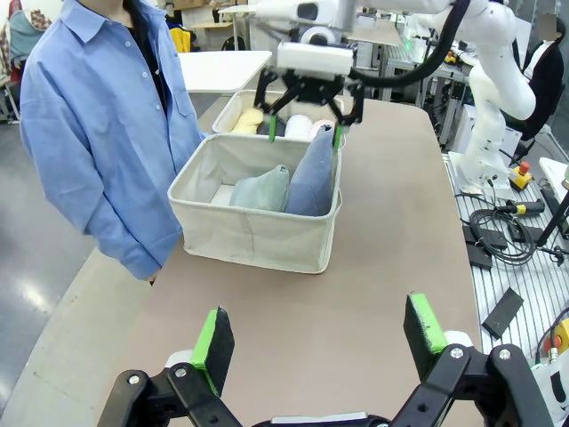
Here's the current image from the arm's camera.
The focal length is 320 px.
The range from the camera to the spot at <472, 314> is 0.501m.
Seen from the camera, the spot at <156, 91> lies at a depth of 0.637m.
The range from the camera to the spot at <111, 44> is 0.508m.
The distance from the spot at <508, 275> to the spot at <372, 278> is 0.481m.
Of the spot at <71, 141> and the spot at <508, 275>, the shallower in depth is the spot at <71, 141>.
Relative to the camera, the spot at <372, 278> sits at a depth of 0.565m.
